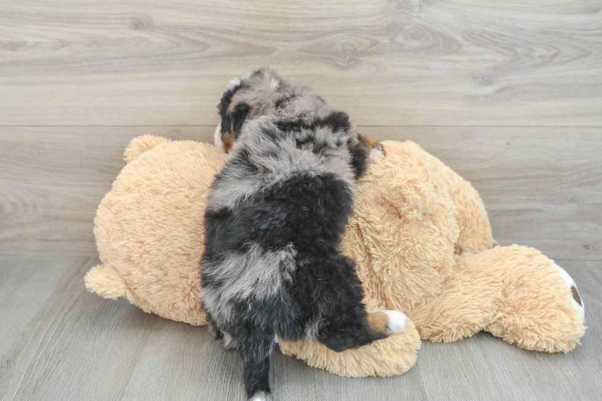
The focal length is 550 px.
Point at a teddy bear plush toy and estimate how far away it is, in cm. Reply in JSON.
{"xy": [384, 239], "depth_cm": 67.4}
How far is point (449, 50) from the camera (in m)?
0.816
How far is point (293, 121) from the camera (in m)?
0.649
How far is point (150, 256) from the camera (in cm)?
72.7
